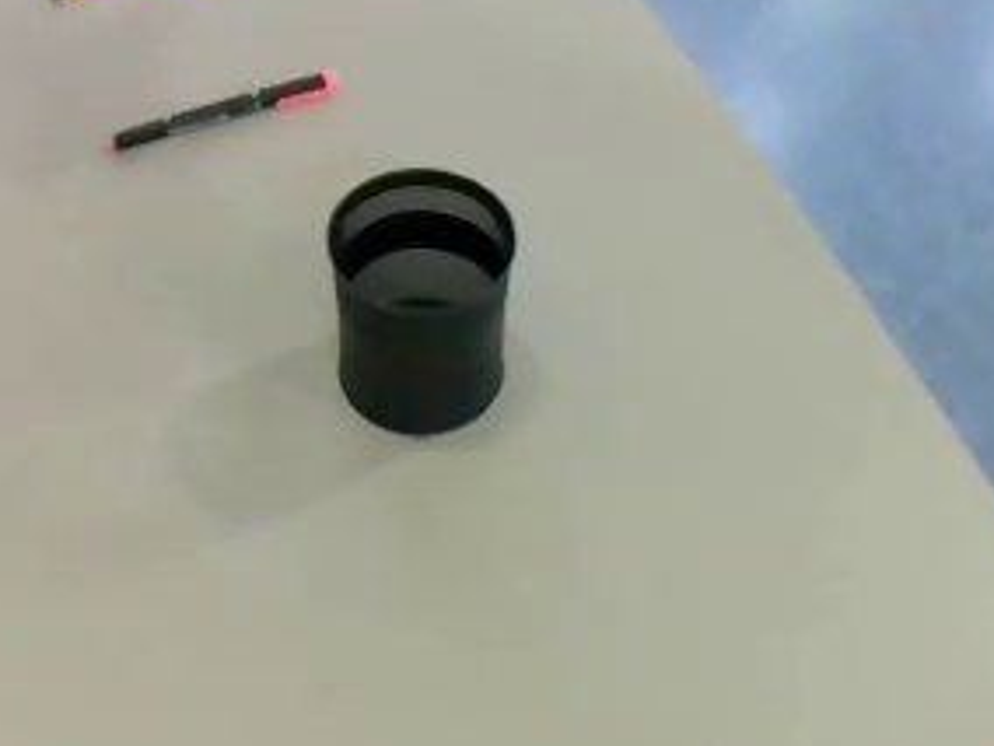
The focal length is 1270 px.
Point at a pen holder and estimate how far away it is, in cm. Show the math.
Location: (418, 236)
Edges: (421, 169), (421, 432)
Span in the image = 432 - 169 = 263 px
Actual span ≈ 12.3 cm
Distance = focal length × actual span / span in the image = 1270 × 12.3 / 263 = 59.4 cm
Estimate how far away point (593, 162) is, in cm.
69.6
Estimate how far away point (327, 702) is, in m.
0.54
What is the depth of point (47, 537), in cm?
56.6
